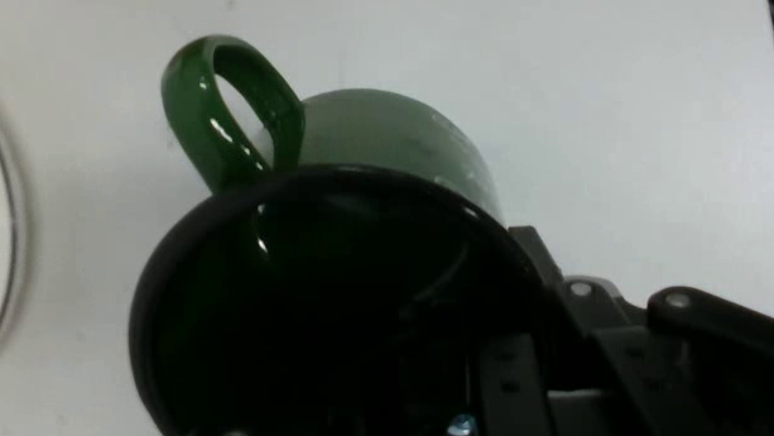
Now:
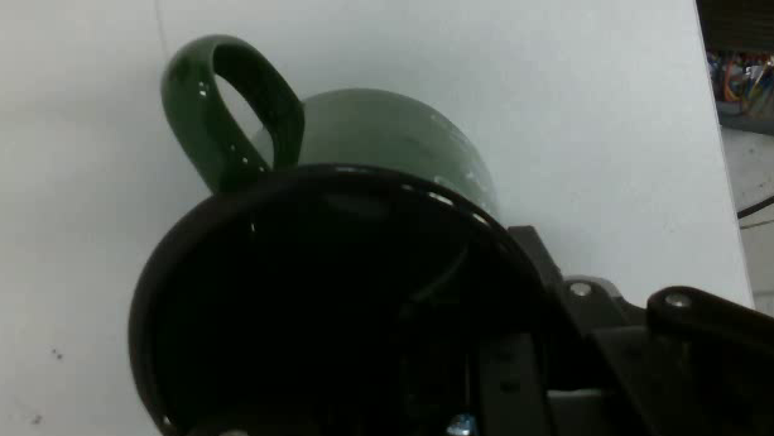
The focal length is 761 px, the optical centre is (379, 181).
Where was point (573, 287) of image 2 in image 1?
on the gripper
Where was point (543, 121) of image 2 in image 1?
[656, 193]
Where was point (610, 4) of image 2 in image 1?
[715, 100]
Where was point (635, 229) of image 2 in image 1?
[735, 290]
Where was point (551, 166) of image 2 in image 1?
[661, 231]
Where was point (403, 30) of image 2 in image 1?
[540, 113]
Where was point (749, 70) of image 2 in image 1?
out of view
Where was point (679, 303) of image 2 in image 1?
on the gripper
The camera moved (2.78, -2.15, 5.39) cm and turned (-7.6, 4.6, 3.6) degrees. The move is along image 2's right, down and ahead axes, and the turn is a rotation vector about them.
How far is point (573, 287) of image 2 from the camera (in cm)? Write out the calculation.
Match in image 1: it moves with the camera, so can't triangulate
Depth by eye ~ 15.5 cm
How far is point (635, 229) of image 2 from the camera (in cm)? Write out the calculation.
Match in image 1: (735, 290)
Lens distortion: small
With the camera's turn undone = (735, 290) rotated by (7.6, -4.6, -3.6) degrees = (663, 167)
Disparity in y = 167 - 229 = -62 px
Pixels from centre = 167 - 181 = -14 px
Depth = (focal length * move down - pixels from centre * move ahead) / disparity = (761 * (-2.15) - (-14) * 5.39) / (-62) = (-1636.15 - (-75.46)) / (-62) = -1560.69 / (-62) = 25.2 cm
